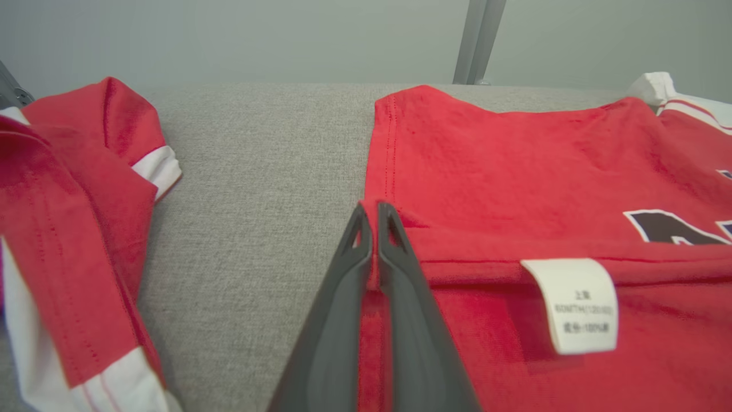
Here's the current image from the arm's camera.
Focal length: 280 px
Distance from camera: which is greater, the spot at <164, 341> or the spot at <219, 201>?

The spot at <219, 201>.

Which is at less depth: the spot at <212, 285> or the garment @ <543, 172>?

The spot at <212, 285>.

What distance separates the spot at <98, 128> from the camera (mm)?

About 150 millimetres.

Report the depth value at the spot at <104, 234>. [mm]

About 107 millimetres.

